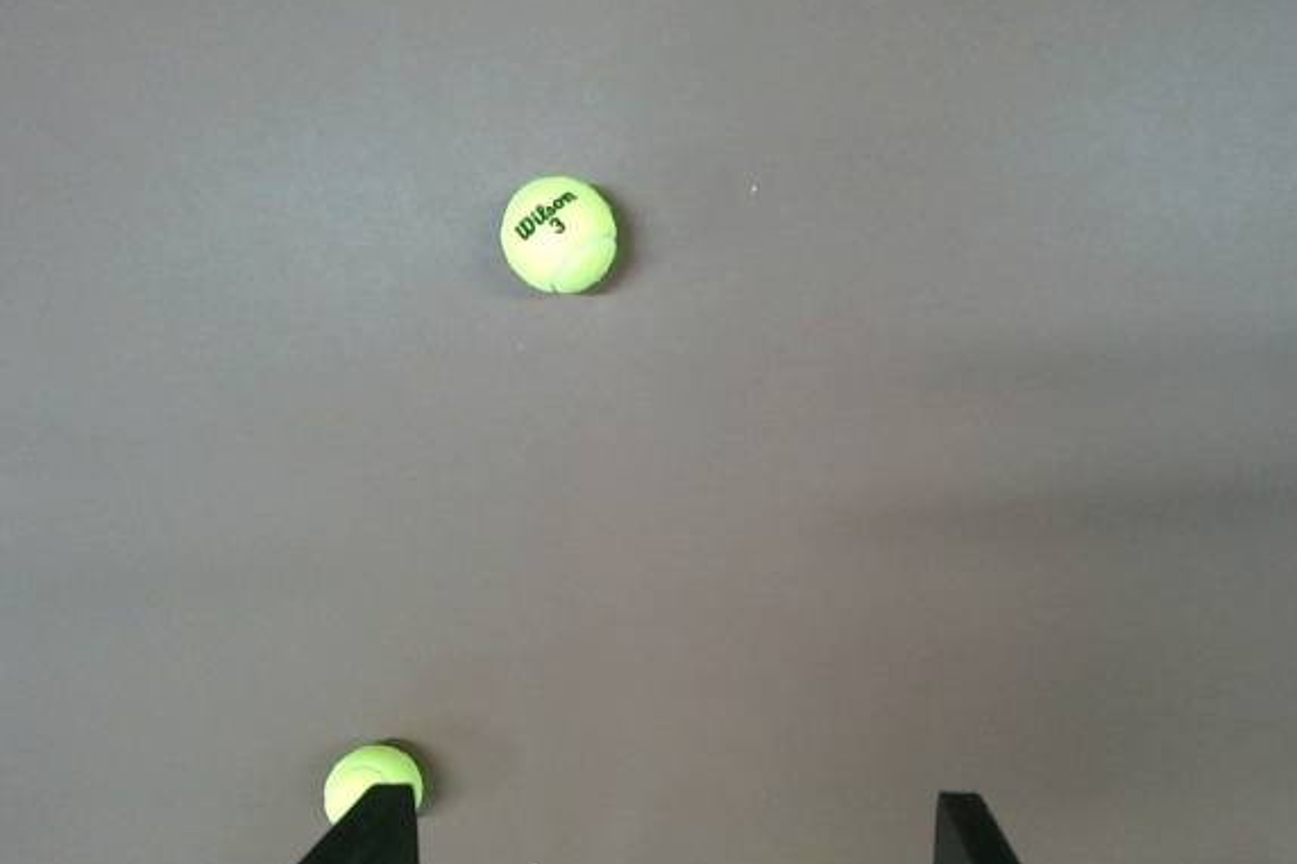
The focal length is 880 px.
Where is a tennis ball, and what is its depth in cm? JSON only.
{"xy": [556, 236], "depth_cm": 50.9}
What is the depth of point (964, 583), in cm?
62.1
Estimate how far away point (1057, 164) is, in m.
0.550
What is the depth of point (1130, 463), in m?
0.598
